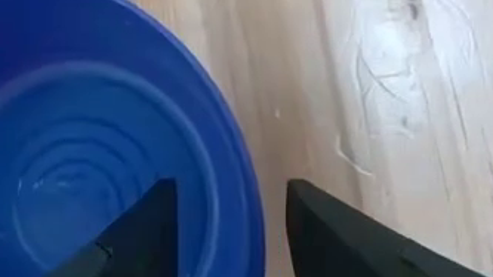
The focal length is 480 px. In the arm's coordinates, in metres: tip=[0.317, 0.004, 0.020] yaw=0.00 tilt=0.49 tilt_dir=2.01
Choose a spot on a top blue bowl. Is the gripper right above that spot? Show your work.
Top blue bowl: at (17, 101)
Where the gripper would land: (245, 184)
Offset right in the picture ≈ -0.069 m
Offset up in the picture ≈ 0.025 m
Picture right, in the arm's axes = (cos(yaw), sin(yaw)) = (cos(0.00), sin(0.00)) = (1.000, 0.000)
Picture up, in the arm's axes = (-sin(yaw), cos(yaw)) = (0.000, 1.000)
Move = offset right * picture right + offset up * picture up = -0.069 * (1.000, 0.000) + 0.025 * (0.000, 1.000) = (-0.069, 0.025) m
Goal = tip + move = (0.317, 0.004) + (-0.069, 0.025) = (0.248, 0.029) m
Length of the move = sqrt((-0.069)^2 + 0.025^2) = 0.073 m
Lined up (within 0.02 m)? 0.073 >= 0.02, so no
